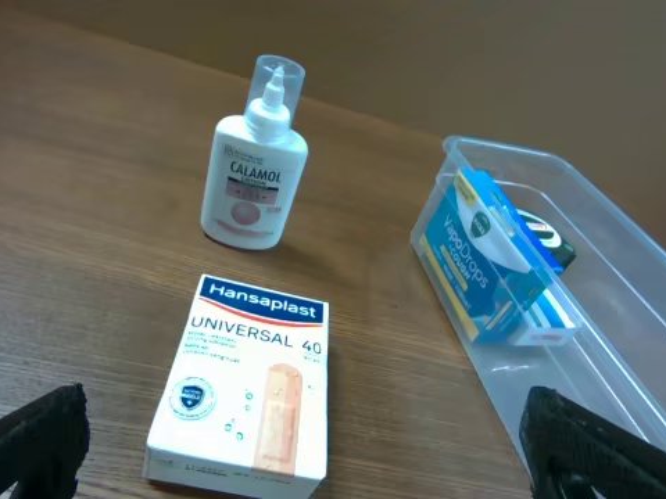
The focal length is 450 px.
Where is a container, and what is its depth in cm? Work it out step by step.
Position in the image: (650, 366)
Opposite edges: (501, 419), (659, 248)
Apparent size = sqrt((659 - 501)^2 + (419 - 248)^2) = 233 px
True size ≈ 16.8 cm
Depth = focal length * true size / apparent size = 450 * 16.8 / 233 = 32.4 cm
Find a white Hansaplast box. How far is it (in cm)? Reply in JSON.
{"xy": [237, 441], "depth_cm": 20.3}
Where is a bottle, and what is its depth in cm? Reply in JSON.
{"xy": [258, 150], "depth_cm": 28.7}
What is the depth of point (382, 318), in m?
0.338
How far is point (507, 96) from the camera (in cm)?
57.5
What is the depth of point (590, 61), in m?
0.540
